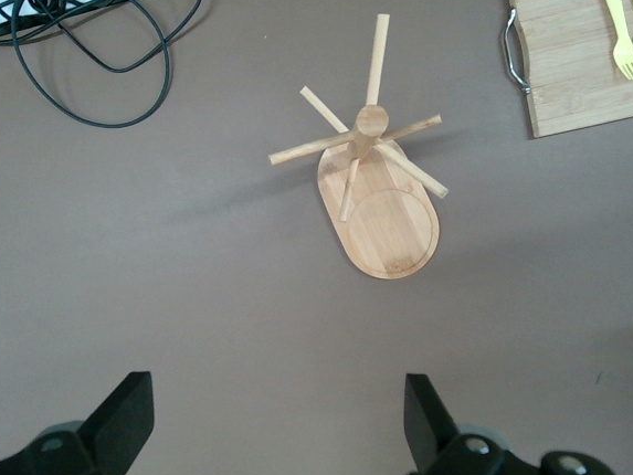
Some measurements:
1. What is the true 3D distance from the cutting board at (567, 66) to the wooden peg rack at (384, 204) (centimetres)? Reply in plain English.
The actual distance between the cutting board at (567, 66) and the wooden peg rack at (384, 204) is close to 30.3 centimetres.
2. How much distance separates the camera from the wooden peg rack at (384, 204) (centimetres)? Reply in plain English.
Looking through the camera, the wooden peg rack at (384, 204) is about 60.8 centimetres away.
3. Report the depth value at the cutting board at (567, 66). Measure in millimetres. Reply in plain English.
The depth of the cutting board at (567, 66) is 577 millimetres.
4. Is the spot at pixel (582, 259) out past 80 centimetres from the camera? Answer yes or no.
No.
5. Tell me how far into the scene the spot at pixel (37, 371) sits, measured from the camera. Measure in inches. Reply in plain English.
The distance from the camera to the spot at pixel (37, 371) is 25.9 inches.
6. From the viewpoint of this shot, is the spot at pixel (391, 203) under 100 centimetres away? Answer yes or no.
Yes.
